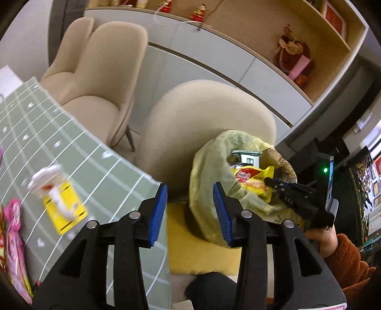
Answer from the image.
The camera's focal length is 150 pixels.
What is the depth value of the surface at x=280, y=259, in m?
0.048 m
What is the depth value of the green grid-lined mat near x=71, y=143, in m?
0.200 m
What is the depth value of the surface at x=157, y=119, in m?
0.248 m
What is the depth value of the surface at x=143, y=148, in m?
0.266 m
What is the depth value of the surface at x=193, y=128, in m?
0.290 m
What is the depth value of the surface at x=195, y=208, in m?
0.257 m
